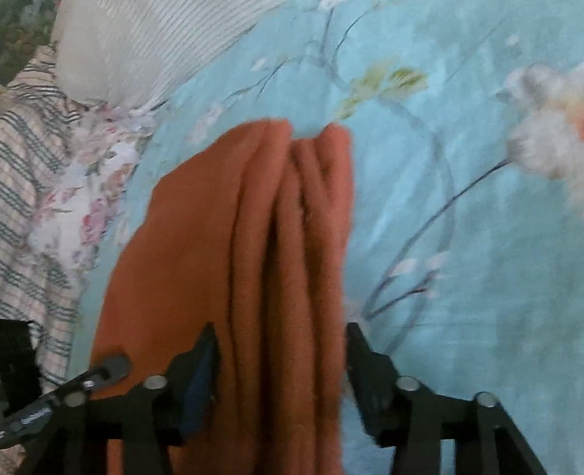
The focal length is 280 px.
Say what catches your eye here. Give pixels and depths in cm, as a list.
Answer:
- floral fabric (90, 202): 48.6 cm

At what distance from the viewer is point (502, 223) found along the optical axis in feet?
0.30

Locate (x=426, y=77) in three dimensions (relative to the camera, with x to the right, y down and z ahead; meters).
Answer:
(0.086, -0.103, 0.143)

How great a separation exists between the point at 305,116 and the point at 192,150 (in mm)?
169

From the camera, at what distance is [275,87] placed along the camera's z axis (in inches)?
9.36

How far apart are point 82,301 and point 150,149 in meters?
0.35

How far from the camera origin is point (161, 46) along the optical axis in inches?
14.59

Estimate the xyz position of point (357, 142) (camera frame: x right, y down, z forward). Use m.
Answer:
(0.041, -0.059, 0.165)

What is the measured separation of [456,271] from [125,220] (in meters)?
0.47

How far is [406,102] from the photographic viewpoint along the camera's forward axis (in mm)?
150

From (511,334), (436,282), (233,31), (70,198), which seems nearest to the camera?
(511,334)

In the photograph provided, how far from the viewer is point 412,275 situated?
0.12 metres

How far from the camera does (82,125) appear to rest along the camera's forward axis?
1.823ft

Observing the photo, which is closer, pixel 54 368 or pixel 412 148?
pixel 412 148

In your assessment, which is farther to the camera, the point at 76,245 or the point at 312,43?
the point at 76,245

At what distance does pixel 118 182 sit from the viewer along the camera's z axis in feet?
1.64

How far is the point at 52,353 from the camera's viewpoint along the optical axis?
40.5 cm

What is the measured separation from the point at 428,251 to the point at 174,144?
36.3 cm
